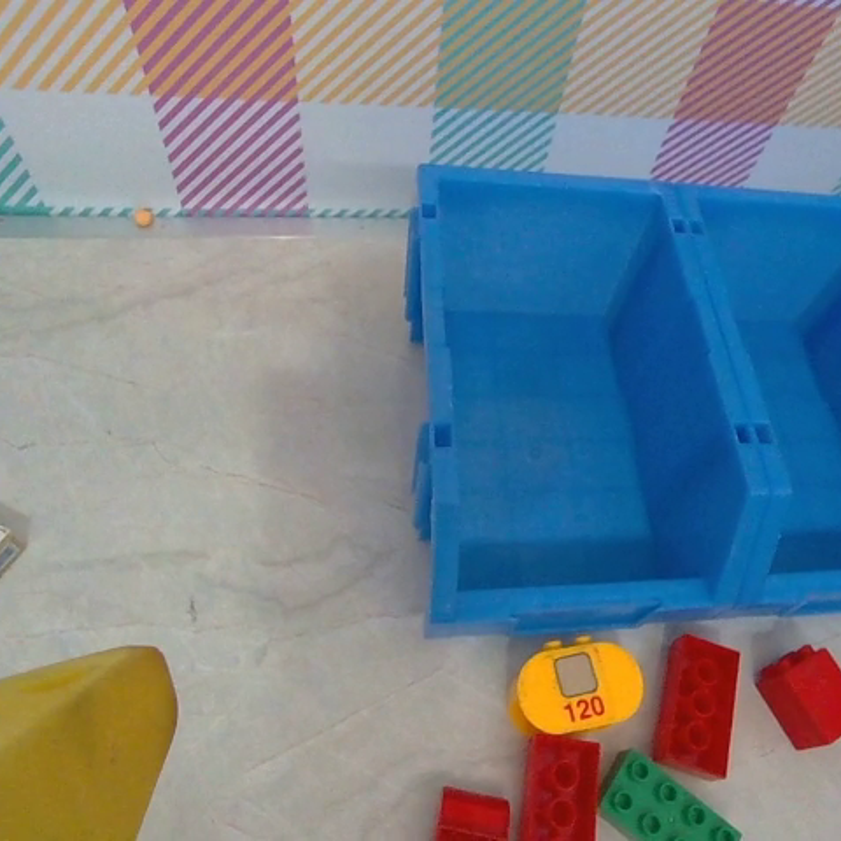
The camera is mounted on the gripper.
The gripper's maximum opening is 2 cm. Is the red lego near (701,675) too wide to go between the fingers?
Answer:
yes
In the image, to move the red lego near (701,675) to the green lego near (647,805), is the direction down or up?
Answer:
down
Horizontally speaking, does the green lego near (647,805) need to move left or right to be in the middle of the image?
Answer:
left
